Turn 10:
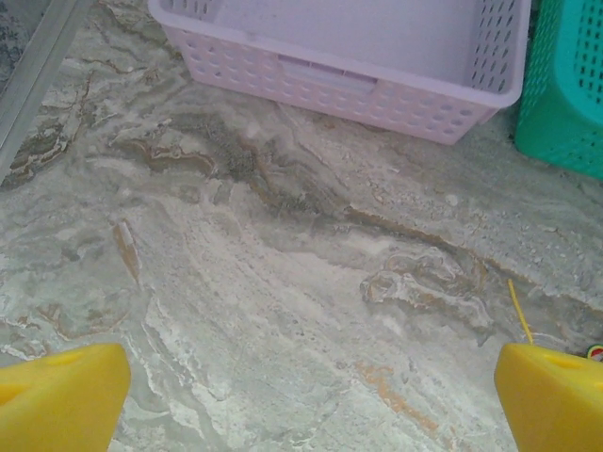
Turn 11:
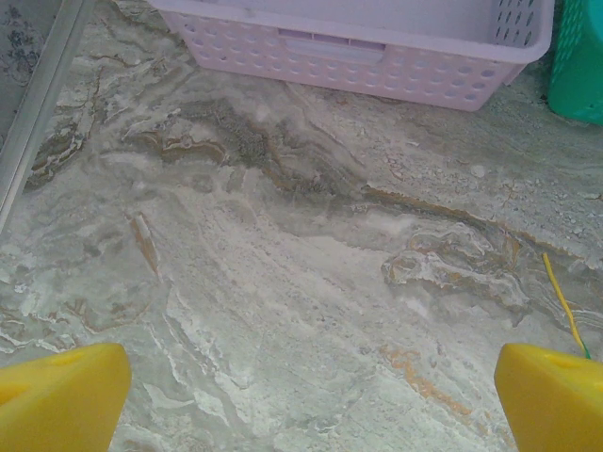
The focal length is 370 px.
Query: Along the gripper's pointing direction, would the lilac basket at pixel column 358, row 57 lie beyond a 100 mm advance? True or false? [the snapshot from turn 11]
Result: True.
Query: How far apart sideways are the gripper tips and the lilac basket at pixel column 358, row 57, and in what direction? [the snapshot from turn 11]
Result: 32 mm right.
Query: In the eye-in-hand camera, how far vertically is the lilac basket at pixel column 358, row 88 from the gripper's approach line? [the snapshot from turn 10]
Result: 46 mm up.
